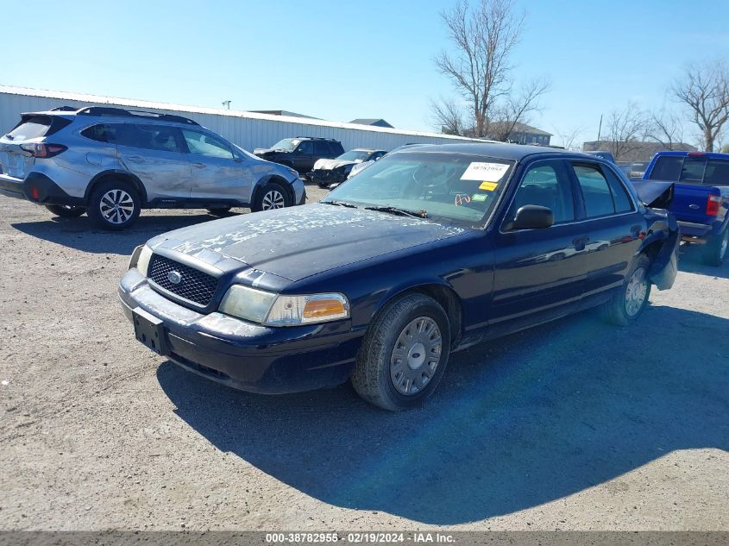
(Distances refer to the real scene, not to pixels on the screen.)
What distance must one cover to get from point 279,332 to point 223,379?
0.46m

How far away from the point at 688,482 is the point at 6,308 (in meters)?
5.34

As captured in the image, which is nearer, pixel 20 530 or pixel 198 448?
pixel 20 530

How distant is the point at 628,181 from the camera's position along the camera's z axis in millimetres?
5965

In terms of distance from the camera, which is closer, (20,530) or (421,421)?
(20,530)

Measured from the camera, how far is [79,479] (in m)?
2.86

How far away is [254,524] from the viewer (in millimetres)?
2631

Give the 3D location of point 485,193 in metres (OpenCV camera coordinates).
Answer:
(0.90, -0.59, 4.40)

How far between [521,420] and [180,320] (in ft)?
7.28

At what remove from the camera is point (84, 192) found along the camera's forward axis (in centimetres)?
849

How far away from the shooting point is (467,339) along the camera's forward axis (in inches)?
161

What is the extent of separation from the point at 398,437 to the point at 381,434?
0.33 ft

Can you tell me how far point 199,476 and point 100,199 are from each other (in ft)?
22.4

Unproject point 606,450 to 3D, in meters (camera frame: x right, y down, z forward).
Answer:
(1.44, 1.06, 3.51)

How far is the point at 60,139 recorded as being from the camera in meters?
8.23

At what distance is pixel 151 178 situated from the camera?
915cm

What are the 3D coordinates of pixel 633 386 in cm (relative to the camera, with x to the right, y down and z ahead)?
(206, 87, 449)

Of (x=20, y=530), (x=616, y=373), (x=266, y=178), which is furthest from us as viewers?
(x=266, y=178)

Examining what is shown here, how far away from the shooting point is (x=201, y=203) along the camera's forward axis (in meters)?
9.90

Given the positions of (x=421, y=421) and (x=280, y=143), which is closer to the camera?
(x=421, y=421)

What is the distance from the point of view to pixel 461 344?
4.08m

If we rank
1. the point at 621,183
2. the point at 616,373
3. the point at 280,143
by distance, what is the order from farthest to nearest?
the point at 280,143, the point at 621,183, the point at 616,373

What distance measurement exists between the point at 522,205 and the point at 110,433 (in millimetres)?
3173
